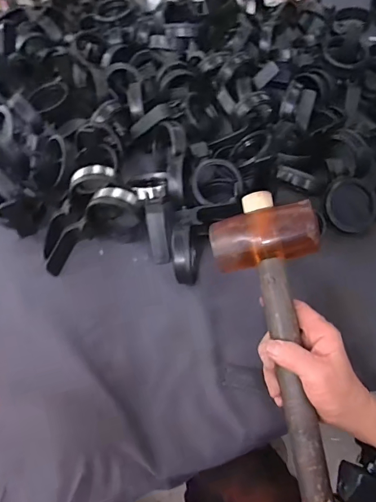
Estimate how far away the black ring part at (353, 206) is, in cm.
51.0
